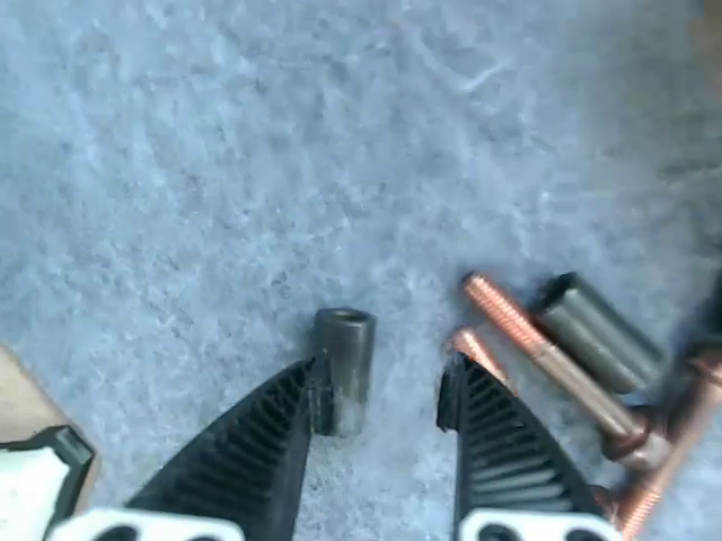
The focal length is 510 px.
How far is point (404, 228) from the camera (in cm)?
15.2
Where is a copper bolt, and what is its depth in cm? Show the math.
Position in the image: (637, 448)
Edges: (472, 275), (654, 466)
Size in pixels = √((654 - 472)² + (466 - 275)²) = 264 px
Actual size ≈ 7.6 cm
Distance from the camera = focal length × actual size / size in pixels = 510 × 7.6 / 264 = 14.7 cm
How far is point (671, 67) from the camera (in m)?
0.14
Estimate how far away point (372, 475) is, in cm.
16.2
